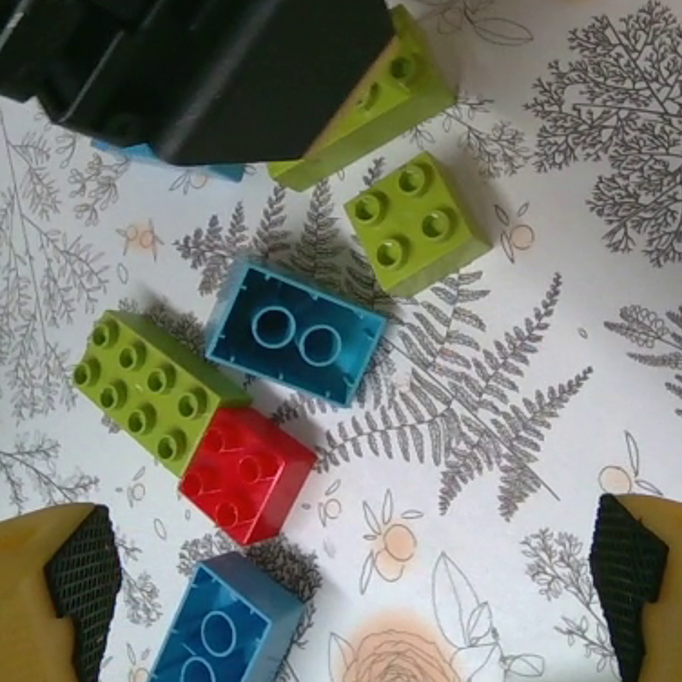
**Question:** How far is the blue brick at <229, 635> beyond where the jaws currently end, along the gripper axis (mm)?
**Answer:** 80mm

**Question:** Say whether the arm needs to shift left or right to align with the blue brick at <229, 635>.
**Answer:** Left

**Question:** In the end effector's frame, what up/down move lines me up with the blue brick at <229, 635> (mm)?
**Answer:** Down 126mm

